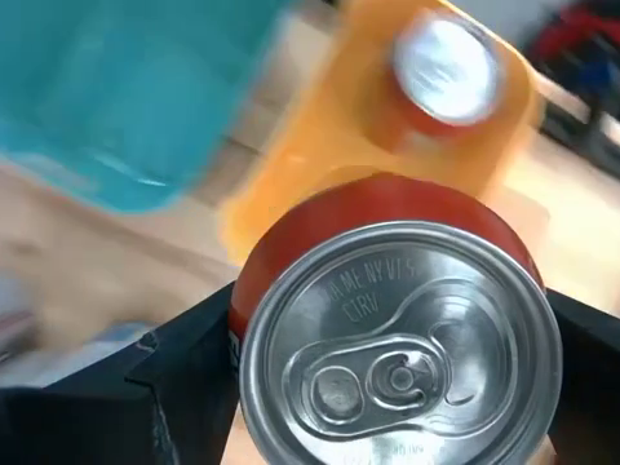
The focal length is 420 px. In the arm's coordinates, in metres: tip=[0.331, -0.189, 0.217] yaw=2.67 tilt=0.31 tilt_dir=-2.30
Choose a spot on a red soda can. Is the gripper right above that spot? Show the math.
Red soda can: pixel (389, 342)
Spot straight below the gripper: (389, 302)
Offset right in the image ≈ -0.006 m
Offset up in the image ≈ 0.001 m
Image right, in the arm's axes = (cos(yaw), sin(yaw)) = (cos(2.67), sin(2.67)) = (-0.891, 0.454)
Image up, in the arm's axes = (-sin(yaw), cos(yaw)) = (-0.454, -0.891)
Move = offset right · image right + offset up · image up = -0.006 · (-0.891, 0.454) + 0.001 · (-0.454, -0.891) = (0.005, -0.004) m
Target = tip + move = (0.331, -0.189) + (0.005, -0.004) = (0.336, -0.193) m
Length of the move = √(0.005² + (-0.004)²) = 0.006 m
Lined up (within 0.02 m)? 0.006 < 0.02, so yes
